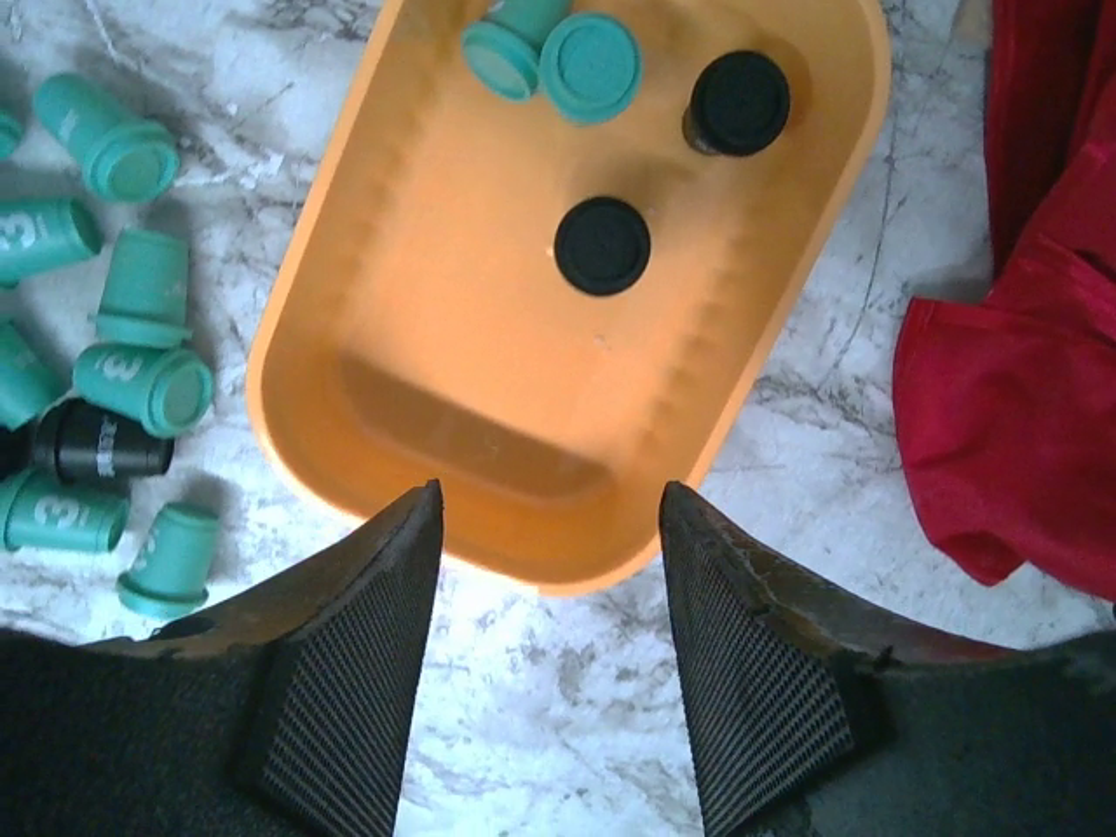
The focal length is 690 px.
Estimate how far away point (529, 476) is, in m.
0.311
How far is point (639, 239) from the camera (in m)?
0.253
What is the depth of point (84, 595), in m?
0.313
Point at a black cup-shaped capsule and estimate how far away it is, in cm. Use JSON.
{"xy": [738, 114], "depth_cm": 24.6}
